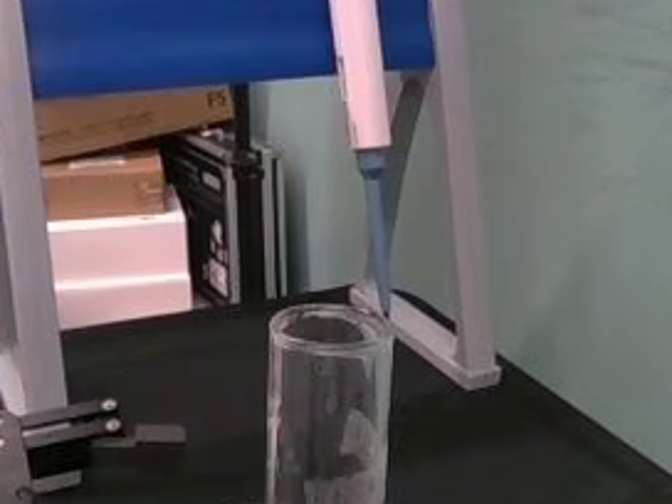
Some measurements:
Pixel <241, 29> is 9.2 in above the table.
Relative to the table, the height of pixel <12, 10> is 10.1 in.
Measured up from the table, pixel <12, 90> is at 8.5 in.
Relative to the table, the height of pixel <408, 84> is 7.1 in.
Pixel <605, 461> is 0.0 in above the table.
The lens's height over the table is 12.6 in.
